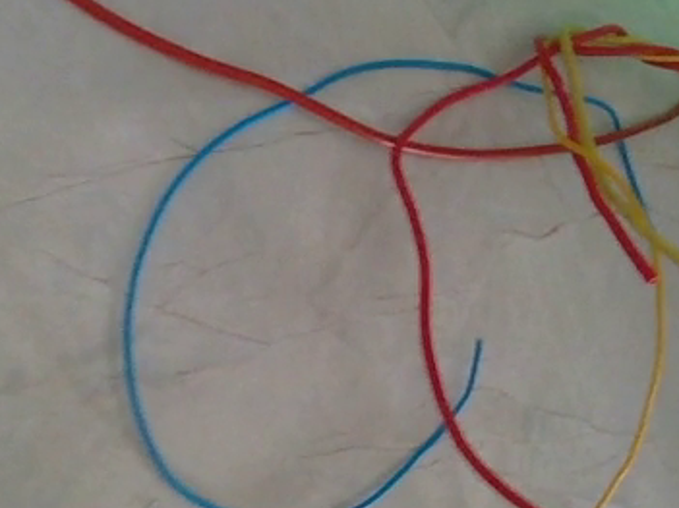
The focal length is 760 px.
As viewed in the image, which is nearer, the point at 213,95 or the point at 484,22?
the point at 213,95

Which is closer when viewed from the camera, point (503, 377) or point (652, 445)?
point (503, 377)

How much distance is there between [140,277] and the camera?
177 millimetres

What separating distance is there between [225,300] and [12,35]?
7.7cm

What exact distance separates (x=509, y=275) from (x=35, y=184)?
0.478 ft

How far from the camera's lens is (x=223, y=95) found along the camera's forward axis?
0.194 metres

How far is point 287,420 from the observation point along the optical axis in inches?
7.72

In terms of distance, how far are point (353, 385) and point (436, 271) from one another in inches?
1.73

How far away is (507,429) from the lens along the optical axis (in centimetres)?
24.0

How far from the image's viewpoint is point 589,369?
0.860ft

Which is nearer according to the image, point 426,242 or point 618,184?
point 426,242

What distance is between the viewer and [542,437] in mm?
248

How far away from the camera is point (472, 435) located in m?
0.232

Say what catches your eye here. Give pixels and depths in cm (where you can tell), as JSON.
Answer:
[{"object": "knot", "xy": [569, 49], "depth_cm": 24.8}, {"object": "red strand", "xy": [443, 393]}]

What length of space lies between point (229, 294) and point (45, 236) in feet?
0.155

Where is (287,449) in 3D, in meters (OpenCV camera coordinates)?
(-0.014, 0.051, 0.195)

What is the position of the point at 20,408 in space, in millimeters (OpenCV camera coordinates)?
(-70, 34, 159)

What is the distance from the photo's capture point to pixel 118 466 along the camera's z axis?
170 mm
